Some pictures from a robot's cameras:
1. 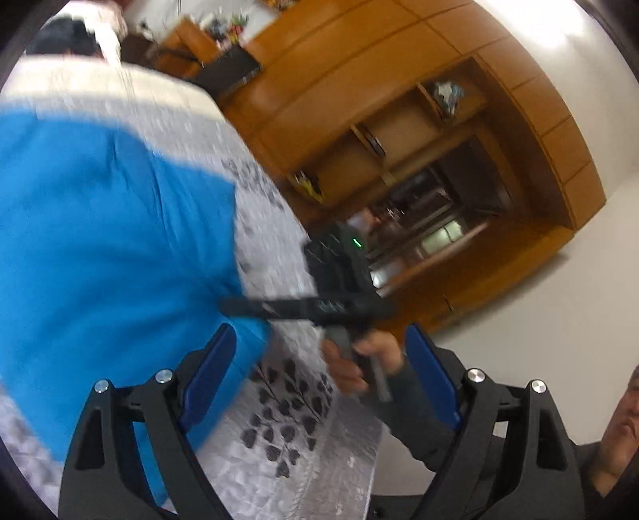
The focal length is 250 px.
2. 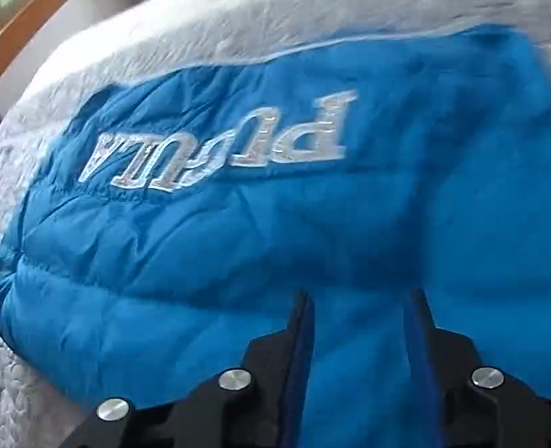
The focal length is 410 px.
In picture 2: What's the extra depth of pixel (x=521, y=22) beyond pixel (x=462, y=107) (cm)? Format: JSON {"estimate_cm": 5.6}
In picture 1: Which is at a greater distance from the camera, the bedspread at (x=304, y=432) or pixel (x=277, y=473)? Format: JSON {"estimate": "bedspread at (x=304, y=432)"}
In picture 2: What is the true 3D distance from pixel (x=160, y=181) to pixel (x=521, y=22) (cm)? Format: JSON {"estimate_cm": 29.0}
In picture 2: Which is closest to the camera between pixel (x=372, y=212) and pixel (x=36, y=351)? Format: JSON {"estimate": "pixel (x=372, y=212)"}
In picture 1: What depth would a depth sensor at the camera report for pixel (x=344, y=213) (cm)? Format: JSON {"estimate_cm": 192.1}
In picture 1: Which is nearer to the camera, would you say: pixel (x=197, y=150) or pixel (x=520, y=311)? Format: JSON {"estimate": "pixel (x=197, y=150)"}
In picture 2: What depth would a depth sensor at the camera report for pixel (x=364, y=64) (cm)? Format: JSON {"estimate_cm": 23.3}
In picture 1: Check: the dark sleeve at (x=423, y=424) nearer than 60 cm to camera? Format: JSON {"estimate": true}
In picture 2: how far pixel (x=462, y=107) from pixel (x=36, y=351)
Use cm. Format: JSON {"estimate_cm": 30.6}
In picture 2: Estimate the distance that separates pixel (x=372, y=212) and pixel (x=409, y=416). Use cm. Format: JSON {"estimate_cm": 8.6}
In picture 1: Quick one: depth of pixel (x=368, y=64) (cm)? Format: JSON {"estimate_cm": 107.9}
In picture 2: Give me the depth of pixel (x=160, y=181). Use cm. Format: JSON {"estimate_cm": 25.7}
